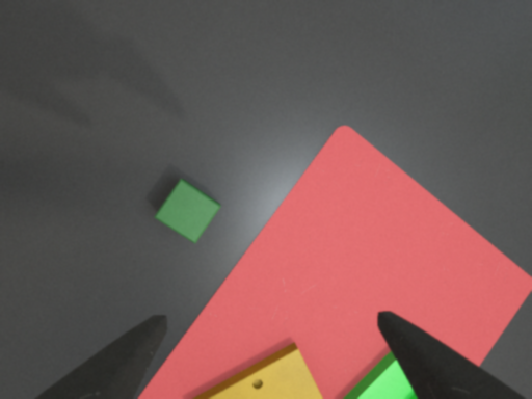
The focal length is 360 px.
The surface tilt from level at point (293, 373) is 0°.
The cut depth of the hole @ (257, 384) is 6 mm.
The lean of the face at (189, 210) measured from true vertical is 90°.
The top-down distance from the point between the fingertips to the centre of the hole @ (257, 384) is 131 mm.
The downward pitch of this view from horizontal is 81°.
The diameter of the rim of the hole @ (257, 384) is 9 mm.
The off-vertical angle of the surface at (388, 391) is 90°.
